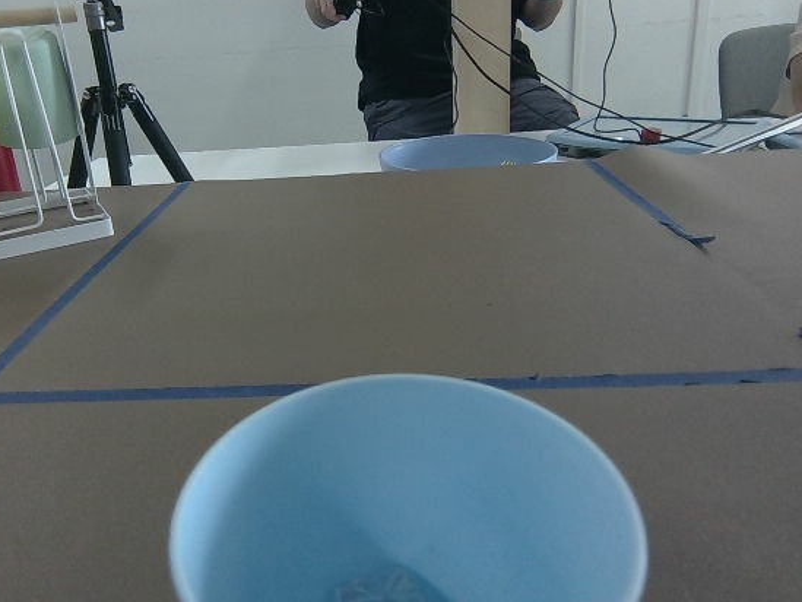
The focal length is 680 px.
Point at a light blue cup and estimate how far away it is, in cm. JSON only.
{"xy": [437, 488], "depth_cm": 14.8}
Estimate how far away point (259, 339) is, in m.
0.357
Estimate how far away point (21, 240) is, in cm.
51.4
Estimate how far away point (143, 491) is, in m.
0.250
